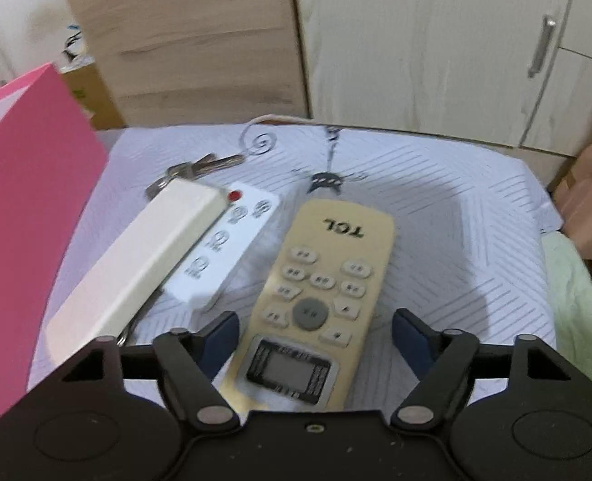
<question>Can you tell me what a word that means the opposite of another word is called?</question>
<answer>An antonym</answer>
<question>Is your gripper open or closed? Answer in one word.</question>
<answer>Open</answer>
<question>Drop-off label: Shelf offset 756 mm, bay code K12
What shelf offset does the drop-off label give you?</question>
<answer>756 mm</answer>
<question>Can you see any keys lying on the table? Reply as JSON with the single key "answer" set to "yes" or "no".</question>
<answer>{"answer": "yes"}</answer>
<question>Which of the yellowed TCL remote near (320, 289) and pixel (244, 141) is at the front, depth-wise?</question>
<answer>yellowed TCL remote near (320, 289)</answer>
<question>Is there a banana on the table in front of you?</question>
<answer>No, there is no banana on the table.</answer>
